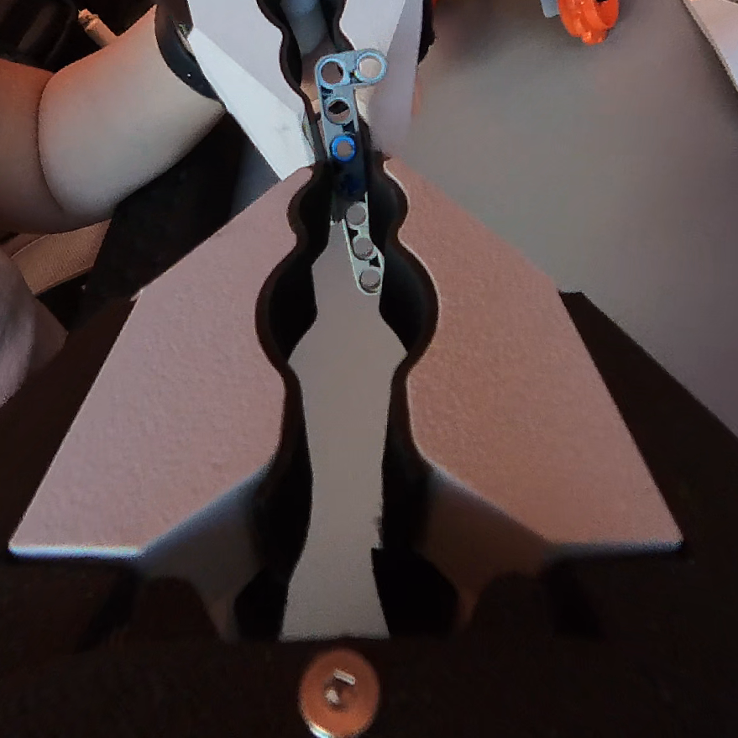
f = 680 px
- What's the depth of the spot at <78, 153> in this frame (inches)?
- around 15.6 in
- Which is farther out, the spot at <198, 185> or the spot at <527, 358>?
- the spot at <198, 185>
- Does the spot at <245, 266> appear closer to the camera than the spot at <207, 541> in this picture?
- no
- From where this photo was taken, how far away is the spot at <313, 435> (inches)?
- around 10.5 in
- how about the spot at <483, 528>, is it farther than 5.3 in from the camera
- no
